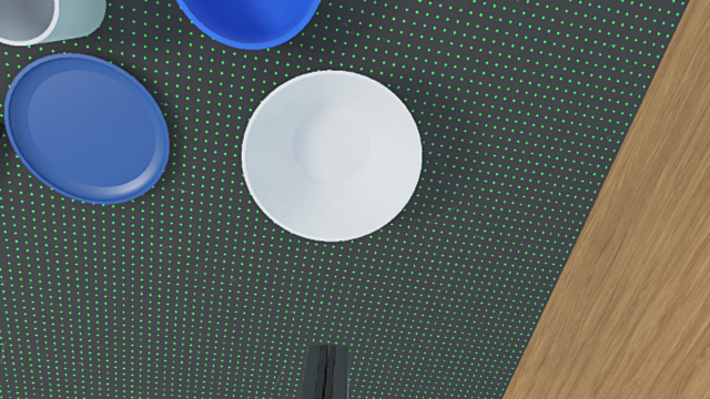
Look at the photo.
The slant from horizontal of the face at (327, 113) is 1°.
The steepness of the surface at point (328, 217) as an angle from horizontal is 54°.
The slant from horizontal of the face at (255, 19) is 0°.
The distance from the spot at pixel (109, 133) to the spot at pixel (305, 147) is 175 millimeters.
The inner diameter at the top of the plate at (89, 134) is 129 millimeters.
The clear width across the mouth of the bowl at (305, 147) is 142 millimeters.
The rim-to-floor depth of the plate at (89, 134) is 7 millimeters.
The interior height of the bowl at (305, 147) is 48 millimeters.
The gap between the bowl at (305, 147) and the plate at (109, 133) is 85 millimeters.
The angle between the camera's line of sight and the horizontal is 65°.
